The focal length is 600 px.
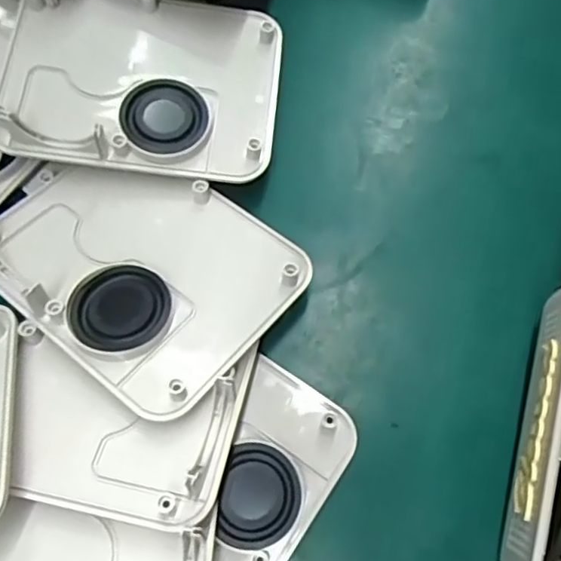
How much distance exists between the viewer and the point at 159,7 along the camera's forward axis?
0.988 feet

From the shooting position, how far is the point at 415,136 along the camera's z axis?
1.006ft

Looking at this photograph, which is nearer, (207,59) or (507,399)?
(507,399)

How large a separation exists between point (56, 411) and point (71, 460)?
2.1 centimetres

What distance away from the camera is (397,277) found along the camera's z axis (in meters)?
0.278

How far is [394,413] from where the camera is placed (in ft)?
0.839

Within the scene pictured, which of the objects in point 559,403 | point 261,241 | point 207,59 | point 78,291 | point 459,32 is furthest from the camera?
point 459,32

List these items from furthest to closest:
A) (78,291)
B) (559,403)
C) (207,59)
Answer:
(207,59) > (78,291) > (559,403)

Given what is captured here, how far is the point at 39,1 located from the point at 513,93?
0.243m

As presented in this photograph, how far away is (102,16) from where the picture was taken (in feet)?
0.977

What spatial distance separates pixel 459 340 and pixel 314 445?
3.13 inches

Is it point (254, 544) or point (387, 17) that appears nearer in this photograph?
point (254, 544)

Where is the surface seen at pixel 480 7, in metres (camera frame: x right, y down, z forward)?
(0.114, -0.155, 0.339)

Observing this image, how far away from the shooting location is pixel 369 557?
235 millimetres

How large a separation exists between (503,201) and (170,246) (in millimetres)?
159

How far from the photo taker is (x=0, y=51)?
0.979ft

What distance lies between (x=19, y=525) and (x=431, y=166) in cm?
24.0

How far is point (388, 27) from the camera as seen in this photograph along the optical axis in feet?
1.093

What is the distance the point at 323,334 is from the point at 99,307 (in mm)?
98

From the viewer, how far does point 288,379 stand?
260 millimetres

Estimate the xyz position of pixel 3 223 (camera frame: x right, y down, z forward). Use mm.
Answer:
(-123, -25, 270)

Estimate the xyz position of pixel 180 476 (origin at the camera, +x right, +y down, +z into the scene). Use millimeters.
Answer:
(-37, 73, 222)

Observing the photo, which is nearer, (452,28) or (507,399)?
(507,399)
